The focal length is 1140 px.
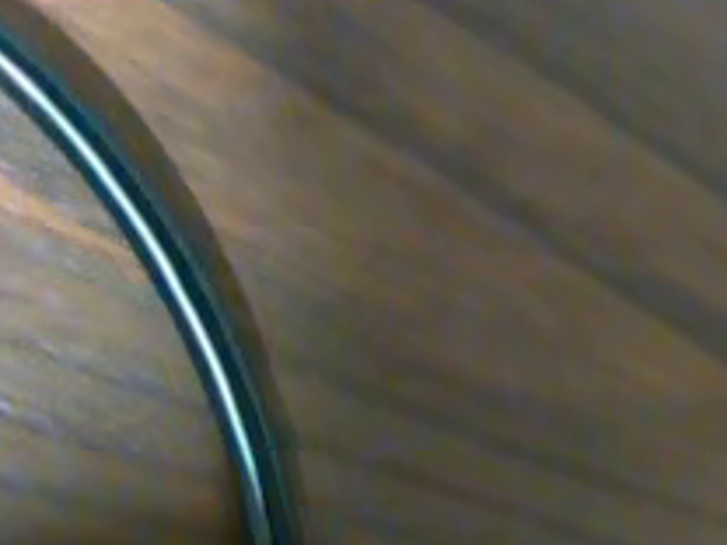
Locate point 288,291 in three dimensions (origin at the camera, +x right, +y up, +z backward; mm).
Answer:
(-6, -2, -107)

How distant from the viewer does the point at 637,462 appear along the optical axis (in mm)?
111

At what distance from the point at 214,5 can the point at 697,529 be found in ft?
0.224

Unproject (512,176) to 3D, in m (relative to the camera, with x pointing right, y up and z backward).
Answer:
(0.015, 0.009, -0.114)

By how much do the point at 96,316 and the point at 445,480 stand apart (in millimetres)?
34

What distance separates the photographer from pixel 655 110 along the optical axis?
119 millimetres

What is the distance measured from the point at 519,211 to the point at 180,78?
0.109 ft

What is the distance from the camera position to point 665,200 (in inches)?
4.60

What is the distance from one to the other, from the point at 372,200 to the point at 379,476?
26mm

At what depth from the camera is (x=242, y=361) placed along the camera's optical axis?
0.342ft

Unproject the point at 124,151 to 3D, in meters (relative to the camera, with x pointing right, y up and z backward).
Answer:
(-0.020, 0.010, -0.105)

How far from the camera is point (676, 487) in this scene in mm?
112

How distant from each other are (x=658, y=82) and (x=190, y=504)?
0.209 feet

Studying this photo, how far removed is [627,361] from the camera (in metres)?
0.113

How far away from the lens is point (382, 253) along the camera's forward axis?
110 mm

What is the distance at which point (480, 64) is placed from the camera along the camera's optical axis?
0.115 m

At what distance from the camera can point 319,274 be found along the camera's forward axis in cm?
10.8
